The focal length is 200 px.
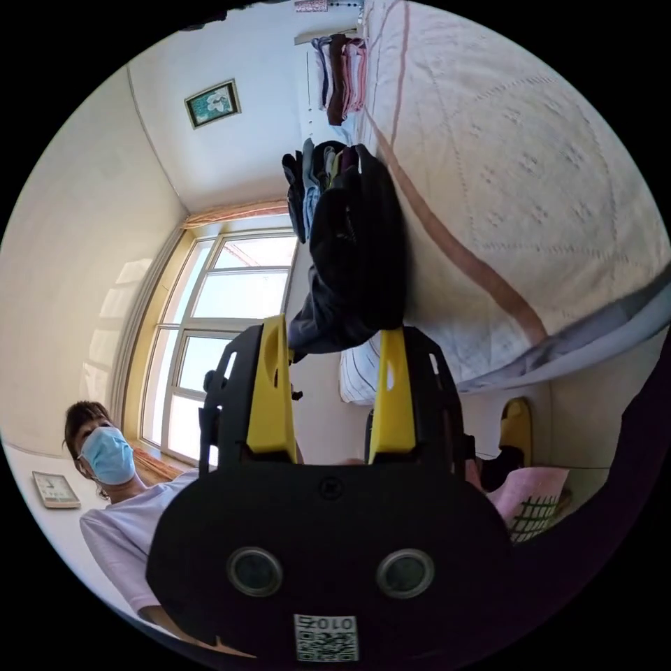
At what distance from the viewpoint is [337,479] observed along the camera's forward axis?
0.153 feet

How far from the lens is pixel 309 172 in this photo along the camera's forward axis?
1.592ft

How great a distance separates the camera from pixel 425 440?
0.197 ft

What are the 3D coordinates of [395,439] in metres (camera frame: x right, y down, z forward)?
(0.021, 0.034, 0.061)

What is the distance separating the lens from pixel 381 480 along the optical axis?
0.05 m

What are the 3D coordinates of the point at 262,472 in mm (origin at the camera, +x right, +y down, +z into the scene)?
(-21, 37, 47)

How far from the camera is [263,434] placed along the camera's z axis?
62 millimetres

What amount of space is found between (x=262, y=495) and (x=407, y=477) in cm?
4.1

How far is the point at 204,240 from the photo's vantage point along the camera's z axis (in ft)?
7.36

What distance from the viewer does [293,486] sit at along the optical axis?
0.145ft

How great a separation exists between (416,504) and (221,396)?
8.1 centimetres

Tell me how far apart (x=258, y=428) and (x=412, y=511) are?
2.22 inches

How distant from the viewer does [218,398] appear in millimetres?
72

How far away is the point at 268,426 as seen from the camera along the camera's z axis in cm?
6.4

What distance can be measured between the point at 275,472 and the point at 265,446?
0.01 m

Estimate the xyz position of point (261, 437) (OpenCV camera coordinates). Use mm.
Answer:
(-26, 34, 61)

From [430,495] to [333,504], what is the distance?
28 mm
